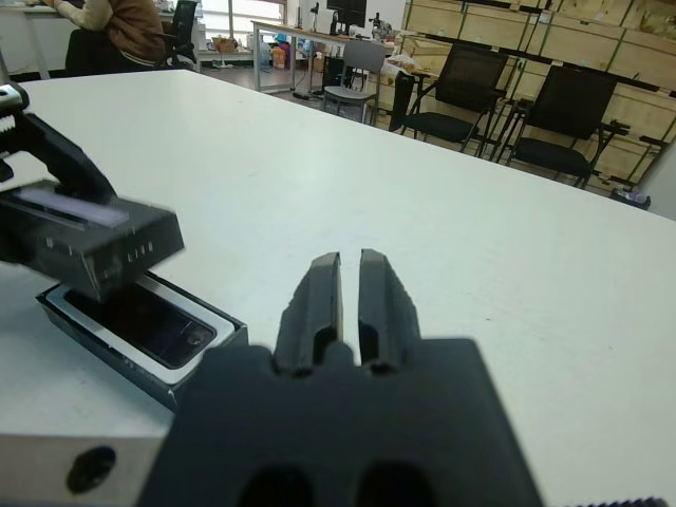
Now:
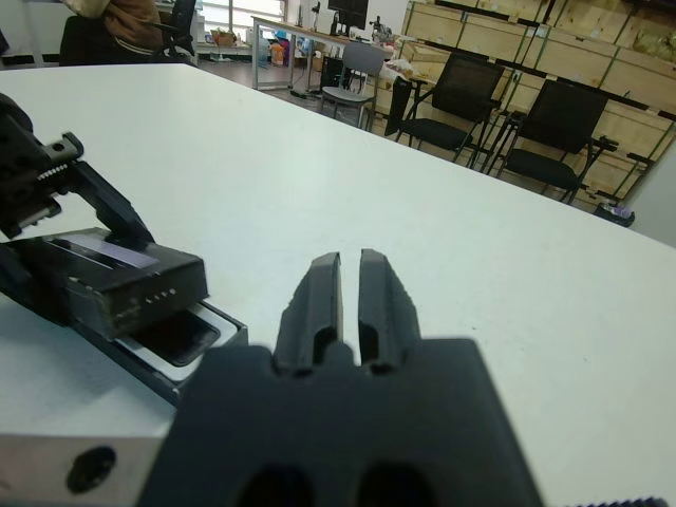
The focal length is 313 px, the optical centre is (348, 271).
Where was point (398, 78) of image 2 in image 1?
[400, 73]
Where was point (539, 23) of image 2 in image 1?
[541, 9]
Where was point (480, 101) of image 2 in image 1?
[484, 92]
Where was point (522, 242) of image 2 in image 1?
[533, 229]
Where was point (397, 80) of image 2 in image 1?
[399, 75]
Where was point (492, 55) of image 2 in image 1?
[495, 44]
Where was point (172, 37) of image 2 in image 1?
[174, 46]
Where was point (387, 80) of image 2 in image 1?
[389, 76]
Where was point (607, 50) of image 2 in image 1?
[614, 32]
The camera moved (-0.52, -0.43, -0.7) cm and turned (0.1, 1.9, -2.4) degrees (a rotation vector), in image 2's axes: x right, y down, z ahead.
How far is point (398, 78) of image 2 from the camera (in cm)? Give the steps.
In image 1: (400, 73)
Lens distortion: small
With the camera's turn undone = (400, 73) rotated by (-0.1, -1.9, 2.4) degrees = (398, 77)
Disparity in y = 77 - 78 = -1 px, too small to triangulate
Depth by eye ≈ 203.1 cm
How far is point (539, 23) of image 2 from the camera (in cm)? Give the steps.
In image 1: (541, 9)
Lens distortion: too large to triangulate
Depth by eye ≈ 195.2 cm
